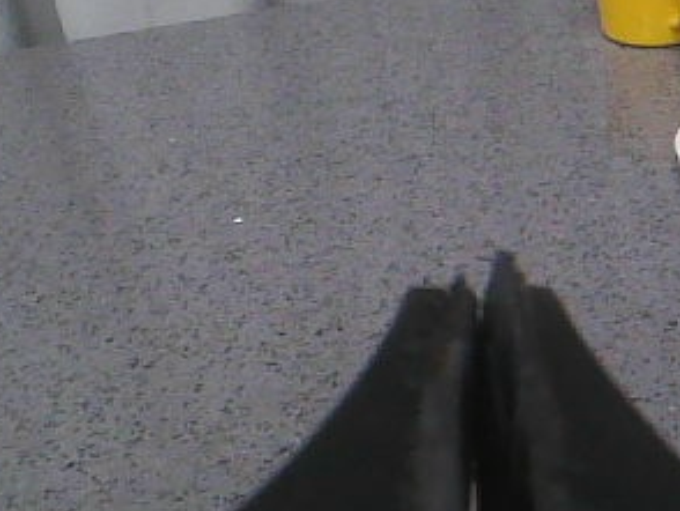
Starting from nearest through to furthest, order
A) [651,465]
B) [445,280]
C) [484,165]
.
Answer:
[651,465] < [445,280] < [484,165]

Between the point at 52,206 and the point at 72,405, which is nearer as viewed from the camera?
the point at 72,405

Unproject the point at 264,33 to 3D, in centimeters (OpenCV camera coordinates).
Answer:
(-4.7, -13.8, 70.8)

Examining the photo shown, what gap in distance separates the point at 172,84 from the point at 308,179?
0.176 metres

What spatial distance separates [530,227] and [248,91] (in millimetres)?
236

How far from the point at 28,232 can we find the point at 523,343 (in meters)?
0.448

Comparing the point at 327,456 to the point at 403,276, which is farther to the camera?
the point at 403,276

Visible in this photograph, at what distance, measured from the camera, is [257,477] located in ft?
1.156

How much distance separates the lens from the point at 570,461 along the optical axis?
0.084 m

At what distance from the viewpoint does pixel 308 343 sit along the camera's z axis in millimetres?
406

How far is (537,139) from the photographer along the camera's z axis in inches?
19.93

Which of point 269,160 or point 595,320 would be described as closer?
point 595,320

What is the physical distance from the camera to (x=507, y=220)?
449 millimetres

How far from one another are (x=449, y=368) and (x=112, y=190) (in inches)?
18.15

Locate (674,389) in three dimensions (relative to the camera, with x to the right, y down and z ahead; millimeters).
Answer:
(102, 41, 345)

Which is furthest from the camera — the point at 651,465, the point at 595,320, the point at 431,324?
the point at 595,320

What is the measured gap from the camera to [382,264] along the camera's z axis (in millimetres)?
441

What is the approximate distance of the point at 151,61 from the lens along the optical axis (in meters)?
0.697

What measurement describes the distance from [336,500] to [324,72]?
562 mm

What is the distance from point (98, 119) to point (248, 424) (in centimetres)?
30.1

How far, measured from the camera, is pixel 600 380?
0.099 metres

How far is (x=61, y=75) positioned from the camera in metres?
0.705

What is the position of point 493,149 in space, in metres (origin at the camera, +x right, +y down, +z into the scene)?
(0.069, -0.047, 0.508)
